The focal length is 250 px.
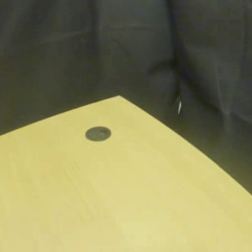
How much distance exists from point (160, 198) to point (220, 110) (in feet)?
1.135

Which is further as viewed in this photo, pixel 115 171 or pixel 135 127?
pixel 135 127

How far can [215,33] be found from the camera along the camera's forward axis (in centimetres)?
50.6

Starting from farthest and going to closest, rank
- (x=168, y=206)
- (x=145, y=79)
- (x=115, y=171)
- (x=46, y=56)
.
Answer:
(x=145, y=79) > (x=46, y=56) > (x=115, y=171) > (x=168, y=206)

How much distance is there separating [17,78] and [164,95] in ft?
1.419

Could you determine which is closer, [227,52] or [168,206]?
[168,206]

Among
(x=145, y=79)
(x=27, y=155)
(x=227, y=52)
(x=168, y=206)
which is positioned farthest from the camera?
(x=145, y=79)

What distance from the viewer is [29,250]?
0.843 ft

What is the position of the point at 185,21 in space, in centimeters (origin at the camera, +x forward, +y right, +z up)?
(55.1, 16.8, 31.2)

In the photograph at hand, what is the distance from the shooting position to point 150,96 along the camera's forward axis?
2.438 ft

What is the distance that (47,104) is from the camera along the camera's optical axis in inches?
24.85

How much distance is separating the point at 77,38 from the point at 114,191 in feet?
1.539

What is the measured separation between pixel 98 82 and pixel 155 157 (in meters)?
0.356

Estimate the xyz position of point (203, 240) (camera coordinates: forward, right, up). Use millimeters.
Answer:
(276, 113, -162)

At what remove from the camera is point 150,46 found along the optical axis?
664 mm

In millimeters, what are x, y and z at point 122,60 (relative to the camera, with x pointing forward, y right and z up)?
(675, 0, 218)

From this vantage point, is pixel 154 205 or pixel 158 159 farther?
pixel 158 159

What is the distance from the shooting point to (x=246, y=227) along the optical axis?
291mm

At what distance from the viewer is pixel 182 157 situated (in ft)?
1.402

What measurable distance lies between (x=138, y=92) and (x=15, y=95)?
0.353m

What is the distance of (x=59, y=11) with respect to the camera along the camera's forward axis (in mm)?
543

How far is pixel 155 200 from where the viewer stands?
341 mm

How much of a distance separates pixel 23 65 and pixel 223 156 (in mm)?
567
